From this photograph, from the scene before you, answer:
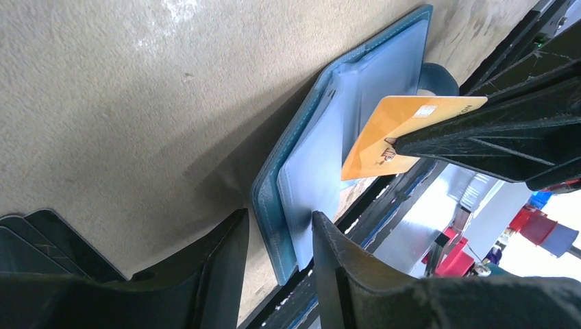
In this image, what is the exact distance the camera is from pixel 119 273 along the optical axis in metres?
0.119

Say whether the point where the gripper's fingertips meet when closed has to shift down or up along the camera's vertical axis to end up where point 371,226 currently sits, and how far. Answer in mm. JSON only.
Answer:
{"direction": "down", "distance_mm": 39}

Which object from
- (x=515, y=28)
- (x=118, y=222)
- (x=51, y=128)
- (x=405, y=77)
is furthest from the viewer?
(x=515, y=28)

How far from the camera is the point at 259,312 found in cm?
24.3

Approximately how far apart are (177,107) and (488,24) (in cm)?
28.2

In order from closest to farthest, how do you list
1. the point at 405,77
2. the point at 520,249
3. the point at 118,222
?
the point at 118,222
the point at 405,77
the point at 520,249

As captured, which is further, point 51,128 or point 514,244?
point 514,244

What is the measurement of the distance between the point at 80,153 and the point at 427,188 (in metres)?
0.378

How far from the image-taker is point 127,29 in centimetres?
7.8

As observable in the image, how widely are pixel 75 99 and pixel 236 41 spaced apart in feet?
0.170

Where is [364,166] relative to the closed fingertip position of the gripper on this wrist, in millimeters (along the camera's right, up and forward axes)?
(52, 24, 40)

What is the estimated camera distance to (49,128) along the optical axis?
78mm

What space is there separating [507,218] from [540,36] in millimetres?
2319

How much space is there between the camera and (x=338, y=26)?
0.132 m

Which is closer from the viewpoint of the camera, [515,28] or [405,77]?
[405,77]

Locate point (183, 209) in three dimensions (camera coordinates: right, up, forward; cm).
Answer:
(-4.8, -1.8, 12.6)

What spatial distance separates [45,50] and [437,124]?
15.9 cm

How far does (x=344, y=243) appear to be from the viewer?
0.319ft

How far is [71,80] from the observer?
0.076m

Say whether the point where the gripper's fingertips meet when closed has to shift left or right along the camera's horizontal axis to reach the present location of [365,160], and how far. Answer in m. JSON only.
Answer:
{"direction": "right", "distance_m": 0.052}

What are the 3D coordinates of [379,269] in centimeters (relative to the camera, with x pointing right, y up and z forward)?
(2.2, -2.6, 7.5)

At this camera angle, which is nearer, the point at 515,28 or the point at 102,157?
the point at 102,157

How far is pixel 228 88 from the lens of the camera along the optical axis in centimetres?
11.0

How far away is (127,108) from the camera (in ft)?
0.291

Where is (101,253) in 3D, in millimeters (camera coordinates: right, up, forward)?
(-72, -32, 109)

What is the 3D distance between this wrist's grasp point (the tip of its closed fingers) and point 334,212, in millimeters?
56

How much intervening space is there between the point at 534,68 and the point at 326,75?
0.096 meters
